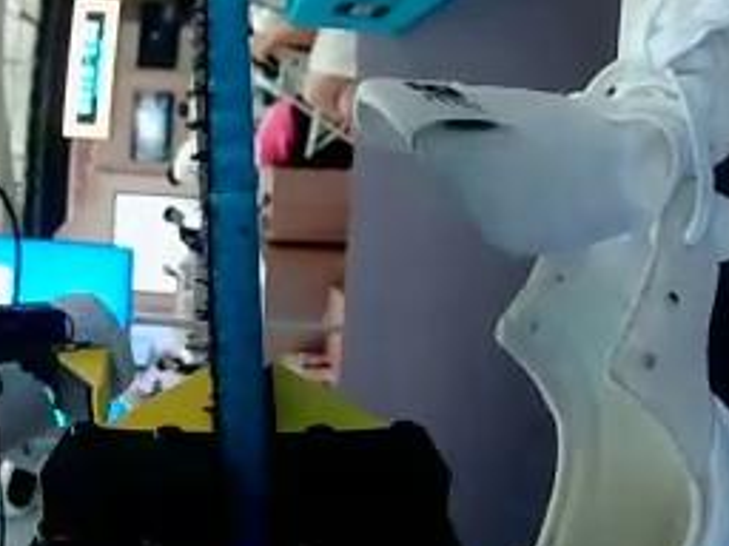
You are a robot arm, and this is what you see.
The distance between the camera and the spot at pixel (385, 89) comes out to 14.7 centimetres.
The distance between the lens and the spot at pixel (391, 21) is 61.8 centimetres.
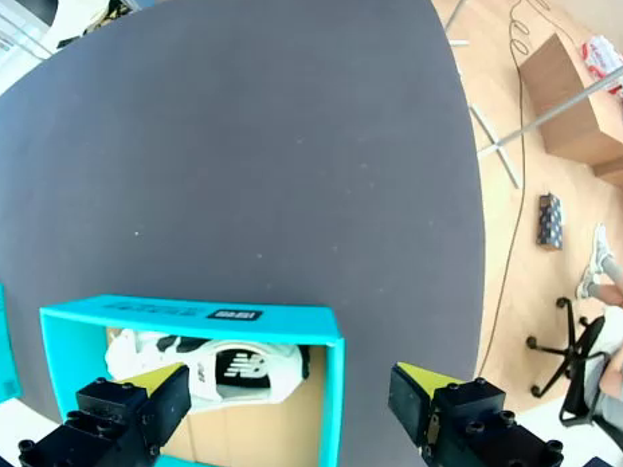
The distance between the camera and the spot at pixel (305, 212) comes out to 37.4 centimetres.
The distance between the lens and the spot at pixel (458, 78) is 39.2 centimetres.
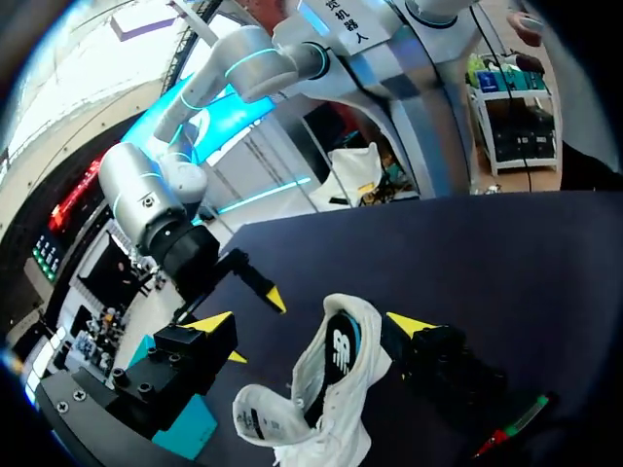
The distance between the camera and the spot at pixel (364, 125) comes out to 205.9 centimetres.
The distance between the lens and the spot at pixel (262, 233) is 81.8 centimetres.
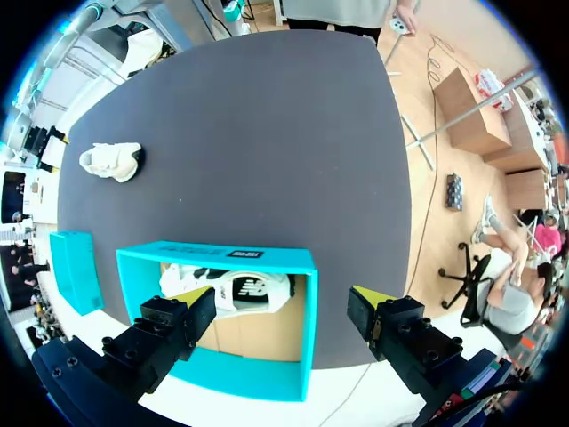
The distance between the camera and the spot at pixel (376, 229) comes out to 35.7 centimetres.
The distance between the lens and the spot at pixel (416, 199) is 104.0 centimetres.
